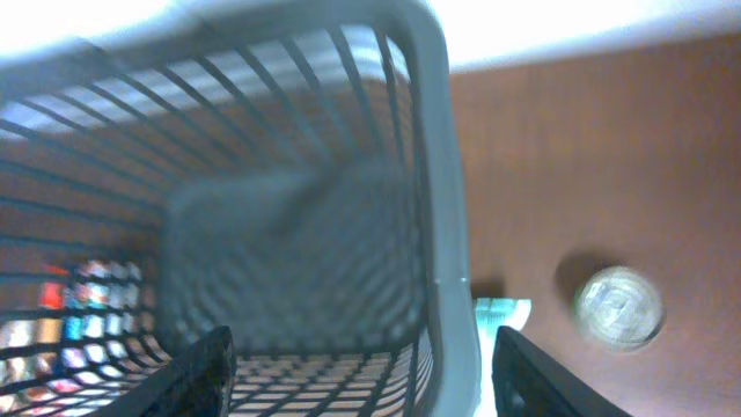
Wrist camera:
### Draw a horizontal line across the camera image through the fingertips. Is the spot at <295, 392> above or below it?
below

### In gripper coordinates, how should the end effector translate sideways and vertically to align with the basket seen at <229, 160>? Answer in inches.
6.5 in left and 2.5 in down

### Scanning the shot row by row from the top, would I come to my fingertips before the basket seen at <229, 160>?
no

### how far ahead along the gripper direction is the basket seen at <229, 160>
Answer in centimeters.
35.3 cm

